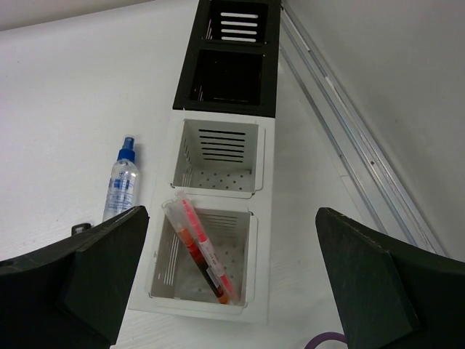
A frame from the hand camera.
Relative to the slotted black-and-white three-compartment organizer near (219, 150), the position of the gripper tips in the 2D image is lower.
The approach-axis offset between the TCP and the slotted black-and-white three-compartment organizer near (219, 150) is 16 centimeters.
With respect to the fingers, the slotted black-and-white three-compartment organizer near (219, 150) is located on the left.
